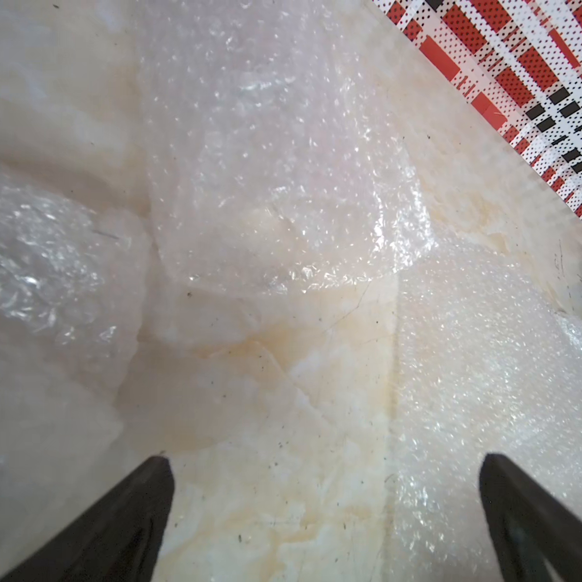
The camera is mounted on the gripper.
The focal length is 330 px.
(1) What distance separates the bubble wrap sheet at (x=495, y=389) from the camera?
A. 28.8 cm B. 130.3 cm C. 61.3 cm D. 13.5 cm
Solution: A
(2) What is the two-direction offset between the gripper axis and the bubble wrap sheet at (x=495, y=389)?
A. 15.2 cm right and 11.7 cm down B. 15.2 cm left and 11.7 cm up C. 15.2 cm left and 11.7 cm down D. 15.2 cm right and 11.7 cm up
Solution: A
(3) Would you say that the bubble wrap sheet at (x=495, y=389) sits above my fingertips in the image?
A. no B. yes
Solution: B
